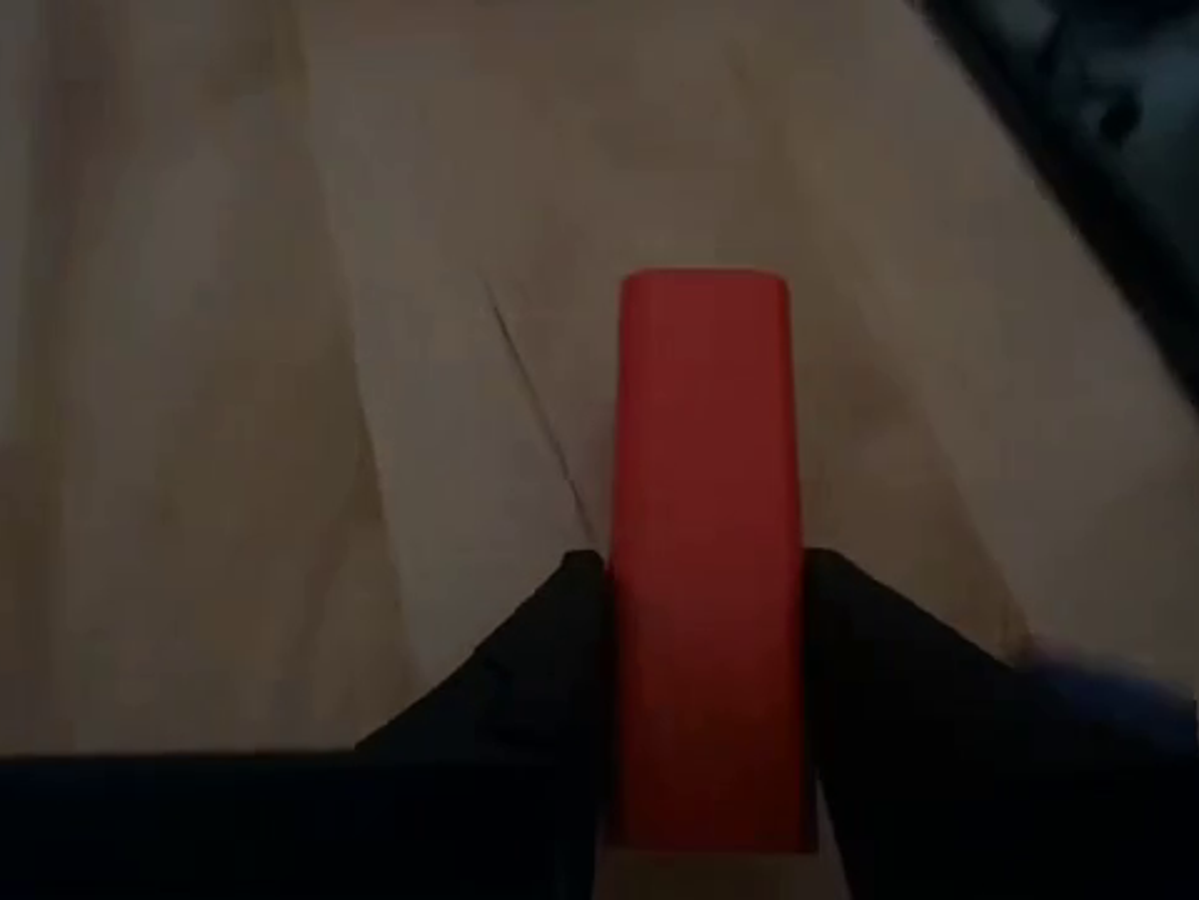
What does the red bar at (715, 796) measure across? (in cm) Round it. That'd be about 2 cm.
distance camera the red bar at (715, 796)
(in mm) That's 88 mm.
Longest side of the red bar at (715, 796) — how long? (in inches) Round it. 3 in end to end.
